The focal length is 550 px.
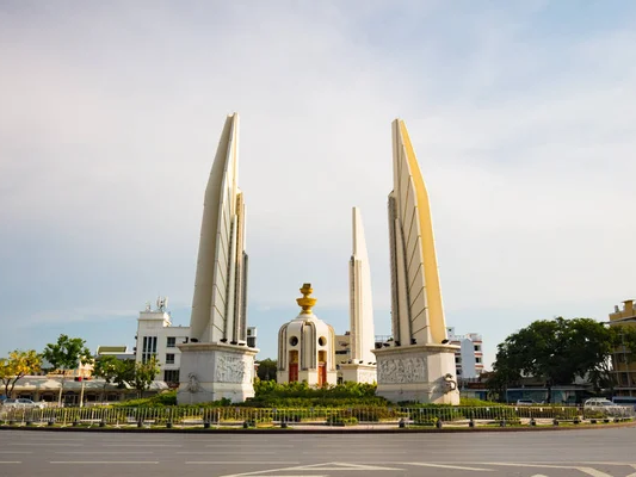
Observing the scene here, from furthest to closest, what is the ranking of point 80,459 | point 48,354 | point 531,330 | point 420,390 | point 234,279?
1. point 531,330
2. point 48,354
3. point 234,279
4. point 420,390
5. point 80,459

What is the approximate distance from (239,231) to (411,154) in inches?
459

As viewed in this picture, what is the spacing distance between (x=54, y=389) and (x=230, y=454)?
52506 millimetres

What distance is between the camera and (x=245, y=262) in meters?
35.1

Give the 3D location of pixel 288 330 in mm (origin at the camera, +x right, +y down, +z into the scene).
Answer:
(-2558, 7899, 46539)

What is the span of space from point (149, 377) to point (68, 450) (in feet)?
135

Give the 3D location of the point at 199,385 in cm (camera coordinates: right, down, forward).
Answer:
(-593, 740, 2725)

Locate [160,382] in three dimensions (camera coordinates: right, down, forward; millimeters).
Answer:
(-18373, 16772, 63170)

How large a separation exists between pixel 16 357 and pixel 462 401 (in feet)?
132

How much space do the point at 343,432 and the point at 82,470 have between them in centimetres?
1137

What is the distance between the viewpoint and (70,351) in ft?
150

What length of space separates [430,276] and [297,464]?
20.0 metres

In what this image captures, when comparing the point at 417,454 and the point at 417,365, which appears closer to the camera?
the point at 417,454

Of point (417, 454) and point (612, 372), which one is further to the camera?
point (612, 372)

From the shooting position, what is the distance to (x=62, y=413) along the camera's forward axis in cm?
2246

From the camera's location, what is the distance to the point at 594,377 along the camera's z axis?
2226 inches

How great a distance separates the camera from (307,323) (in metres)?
46.4

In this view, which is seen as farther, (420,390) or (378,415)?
(420,390)

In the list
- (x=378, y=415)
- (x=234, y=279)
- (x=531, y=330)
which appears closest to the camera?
(x=378, y=415)

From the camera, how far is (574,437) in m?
18.7

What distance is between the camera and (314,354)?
45.3 meters

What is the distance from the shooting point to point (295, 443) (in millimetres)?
15869

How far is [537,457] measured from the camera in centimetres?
1229
